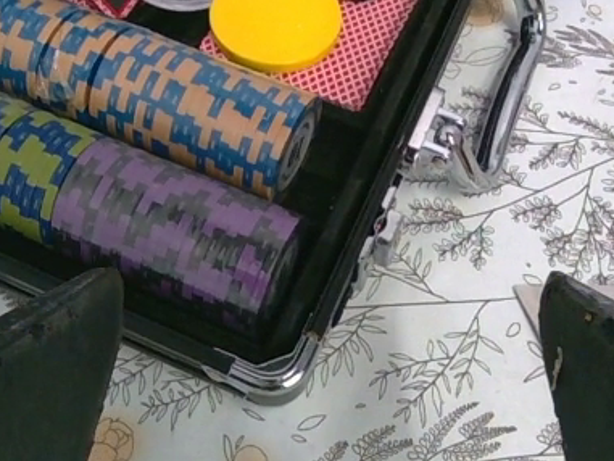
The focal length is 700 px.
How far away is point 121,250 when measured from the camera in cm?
19.8

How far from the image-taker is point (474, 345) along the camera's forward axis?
0.758 ft

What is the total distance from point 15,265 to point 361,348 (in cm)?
11.0

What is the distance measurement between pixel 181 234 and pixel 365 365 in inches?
2.98

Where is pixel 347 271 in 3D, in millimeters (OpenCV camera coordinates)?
(12, 12, 199)

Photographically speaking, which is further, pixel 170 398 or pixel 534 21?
pixel 534 21

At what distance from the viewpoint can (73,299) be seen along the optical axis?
4.98 inches

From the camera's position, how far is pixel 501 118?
264 mm

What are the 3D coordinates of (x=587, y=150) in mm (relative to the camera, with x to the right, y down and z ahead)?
(112, -32, 270)

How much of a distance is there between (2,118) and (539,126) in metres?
0.197

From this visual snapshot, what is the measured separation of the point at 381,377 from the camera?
22.5 centimetres

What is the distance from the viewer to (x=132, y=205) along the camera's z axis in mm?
198

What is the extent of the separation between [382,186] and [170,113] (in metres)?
0.070

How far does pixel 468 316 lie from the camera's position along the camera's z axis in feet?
0.774

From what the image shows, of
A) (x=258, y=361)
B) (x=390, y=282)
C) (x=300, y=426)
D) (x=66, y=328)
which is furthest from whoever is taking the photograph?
(x=390, y=282)

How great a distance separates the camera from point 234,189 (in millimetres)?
206

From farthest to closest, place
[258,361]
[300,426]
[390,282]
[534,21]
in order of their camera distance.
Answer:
[534,21], [390,282], [300,426], [258,361]

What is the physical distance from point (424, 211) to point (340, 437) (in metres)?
0.087

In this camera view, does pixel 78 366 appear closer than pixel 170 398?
Yes

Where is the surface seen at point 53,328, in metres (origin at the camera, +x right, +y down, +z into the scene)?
(-0.042, 0.016, 0.117)

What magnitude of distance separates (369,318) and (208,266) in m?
0.066

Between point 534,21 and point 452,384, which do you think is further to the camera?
point 534,21

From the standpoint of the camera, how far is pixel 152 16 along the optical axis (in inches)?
10.28
